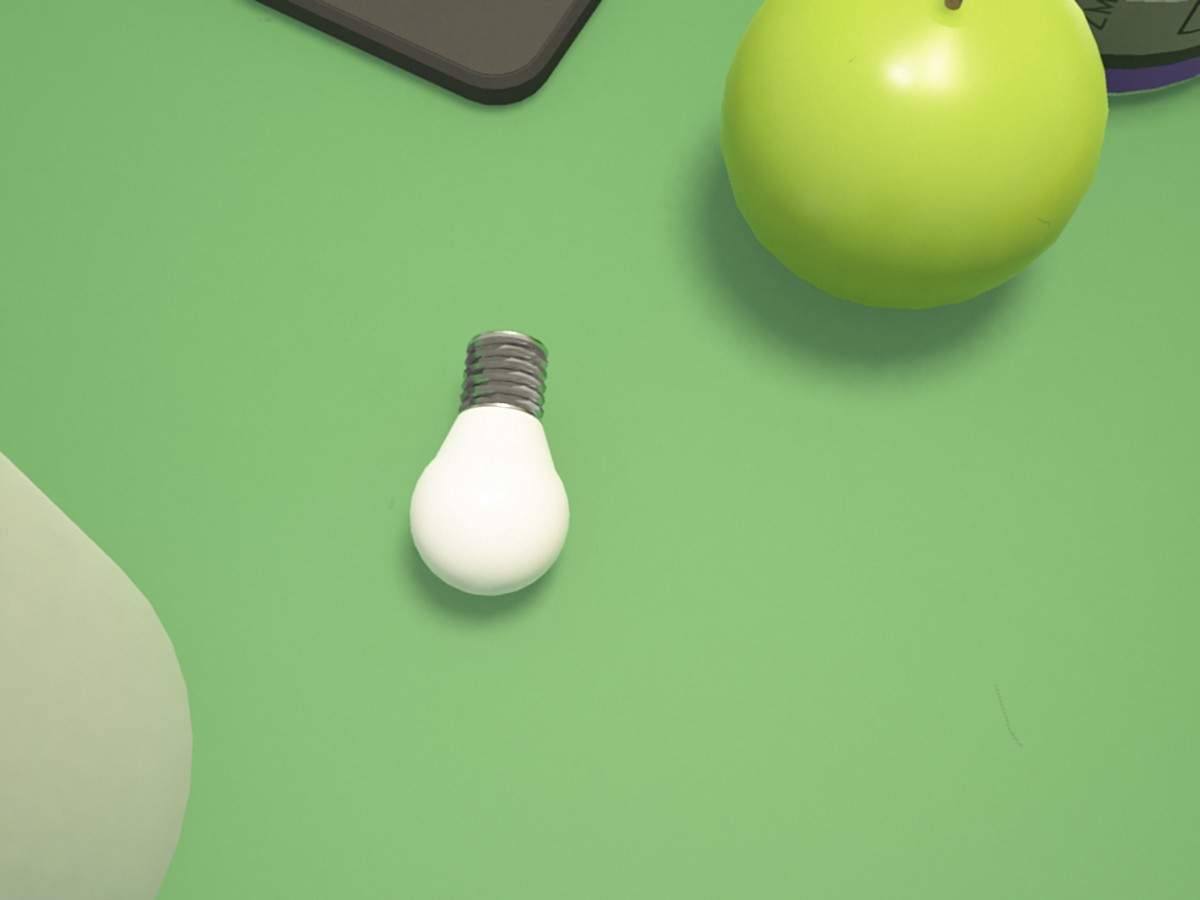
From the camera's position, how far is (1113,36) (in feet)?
0.79

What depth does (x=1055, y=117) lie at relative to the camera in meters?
0.20

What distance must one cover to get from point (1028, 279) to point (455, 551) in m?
0.12

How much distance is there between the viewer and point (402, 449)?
22.9 centimetres

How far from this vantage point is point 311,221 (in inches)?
9.69

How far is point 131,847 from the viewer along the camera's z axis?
185mm

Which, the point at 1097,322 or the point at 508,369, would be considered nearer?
the point at 508,369

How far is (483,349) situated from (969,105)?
83mm

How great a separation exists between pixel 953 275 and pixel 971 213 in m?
0.01

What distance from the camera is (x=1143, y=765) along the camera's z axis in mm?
211

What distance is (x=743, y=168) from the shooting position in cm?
21.4

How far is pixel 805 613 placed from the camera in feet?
0.72

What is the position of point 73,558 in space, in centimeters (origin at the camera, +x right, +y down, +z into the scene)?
(-6.7, 1.4, 17.2)

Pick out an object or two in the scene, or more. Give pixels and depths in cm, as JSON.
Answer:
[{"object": "bulb", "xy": [493, 476], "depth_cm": 20.1}]

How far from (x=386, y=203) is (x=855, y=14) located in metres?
0.09

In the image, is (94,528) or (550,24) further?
(550,24)

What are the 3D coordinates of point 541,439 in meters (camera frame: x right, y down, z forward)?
(-0.009, -0.002, 0.212)

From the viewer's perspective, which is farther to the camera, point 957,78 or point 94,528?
point 94,528
